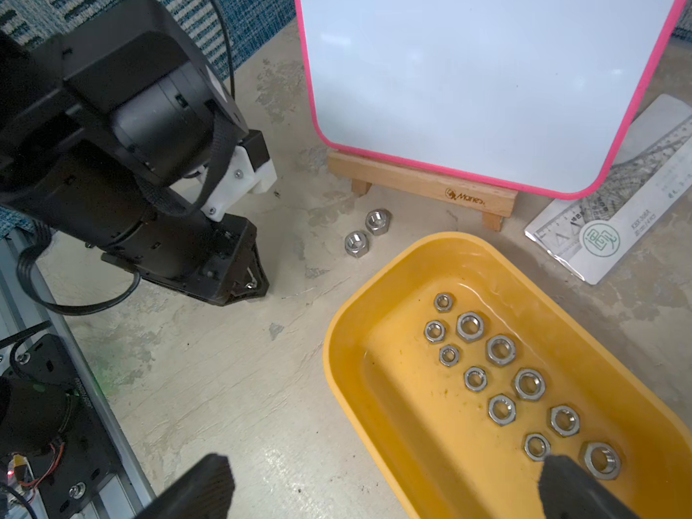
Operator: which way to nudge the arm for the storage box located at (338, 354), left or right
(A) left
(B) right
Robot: (A)
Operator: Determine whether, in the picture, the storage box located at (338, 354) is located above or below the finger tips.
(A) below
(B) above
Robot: (B)
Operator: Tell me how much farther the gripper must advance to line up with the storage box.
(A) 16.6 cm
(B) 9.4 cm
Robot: (A)
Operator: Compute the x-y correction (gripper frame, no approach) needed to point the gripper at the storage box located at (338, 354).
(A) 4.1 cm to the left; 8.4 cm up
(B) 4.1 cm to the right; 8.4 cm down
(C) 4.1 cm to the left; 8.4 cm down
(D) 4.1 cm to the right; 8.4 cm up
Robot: (C)
